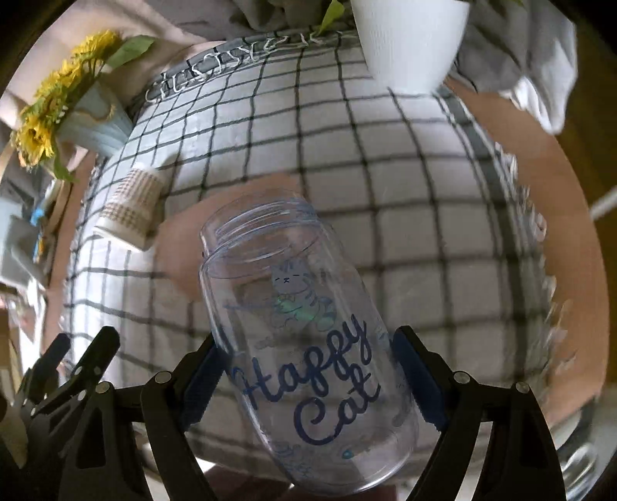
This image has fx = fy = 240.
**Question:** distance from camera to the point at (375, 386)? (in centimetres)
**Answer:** I'd say 7.9 cm.

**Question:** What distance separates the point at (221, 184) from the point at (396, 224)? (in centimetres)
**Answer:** 18.2 cm

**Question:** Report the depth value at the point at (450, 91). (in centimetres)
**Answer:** Its depth is about 21.4 cm.

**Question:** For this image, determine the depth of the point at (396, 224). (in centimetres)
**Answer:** Estimated at 18.9 cm.

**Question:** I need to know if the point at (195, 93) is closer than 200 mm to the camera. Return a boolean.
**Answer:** False

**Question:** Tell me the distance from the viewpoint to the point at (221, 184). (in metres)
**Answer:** Somewhere near 0.233 m.

